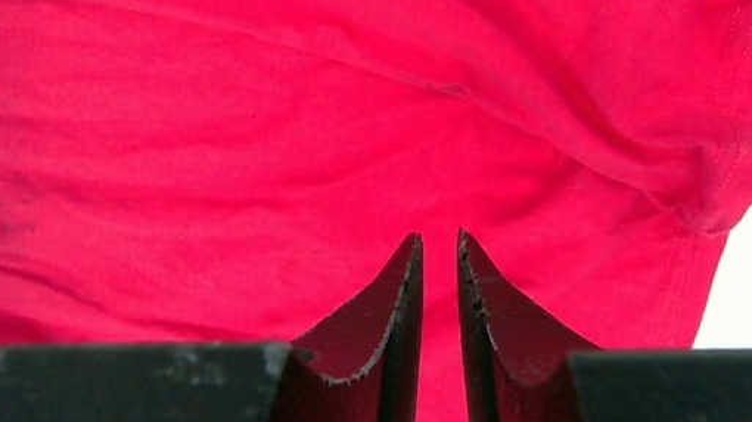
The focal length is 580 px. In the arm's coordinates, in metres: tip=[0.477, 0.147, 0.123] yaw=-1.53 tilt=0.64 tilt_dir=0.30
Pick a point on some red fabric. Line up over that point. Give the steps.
Red fabric: pixel (273, 43)
Spot straight below the gripper: (490, 141)
Gap right in the image ≈ -0.095 m
Gap up in the image ≈ 0.041 m
Image right, in the arm's axes = (cos(yaw), sin(yaw)) = (cos(-1.53), sin(-1.53)) = (0.041, -0.999)
Image up, in the arm's axes = (-sin(yaw), cos(yaw)) = (0.999, 0.041)
Move = gap right × image right + gap up × image up = -0.095 × (0.041, -0.999) + 0.041 × (0.999, 0.041) = (0.037, 0.097) m
New position = tip + move = (0.477, 0.147) + (0.037, 0.097) = (0.514, 0.244) m
Distance to move = √(0.037² + 0.097²) = 0.104 m
Already lined up (within 0.02 m)? 0.104 ≥ 0.02, so no
